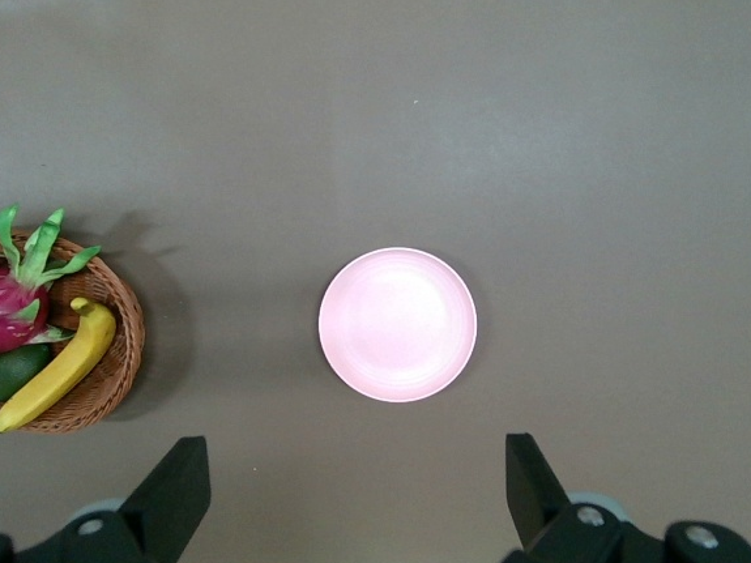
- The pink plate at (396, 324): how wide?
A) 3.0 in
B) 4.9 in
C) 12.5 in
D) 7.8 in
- D
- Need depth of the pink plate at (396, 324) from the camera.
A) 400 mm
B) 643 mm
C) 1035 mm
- B
